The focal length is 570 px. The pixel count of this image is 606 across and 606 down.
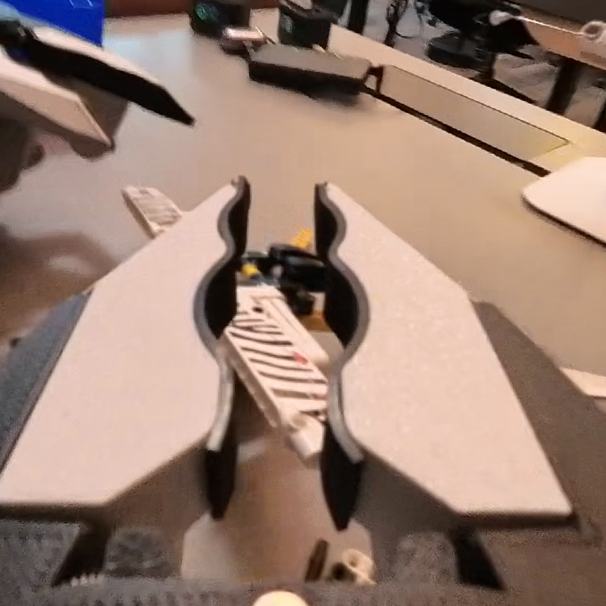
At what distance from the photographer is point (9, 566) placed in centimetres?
6.1

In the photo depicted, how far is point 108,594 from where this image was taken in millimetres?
55

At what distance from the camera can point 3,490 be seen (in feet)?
0.220

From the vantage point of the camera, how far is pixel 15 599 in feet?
0.192

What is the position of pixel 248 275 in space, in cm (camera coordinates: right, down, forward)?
(-2.5, -1.6, 25.9)

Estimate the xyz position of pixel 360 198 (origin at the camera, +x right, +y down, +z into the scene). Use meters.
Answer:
(0.045, -0.086, 0.437)

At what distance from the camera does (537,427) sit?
76 millimetres

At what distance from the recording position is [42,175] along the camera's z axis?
0.399m

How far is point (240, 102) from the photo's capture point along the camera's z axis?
1.814 ft

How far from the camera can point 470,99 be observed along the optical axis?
658 mm

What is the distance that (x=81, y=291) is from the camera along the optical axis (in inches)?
12.39
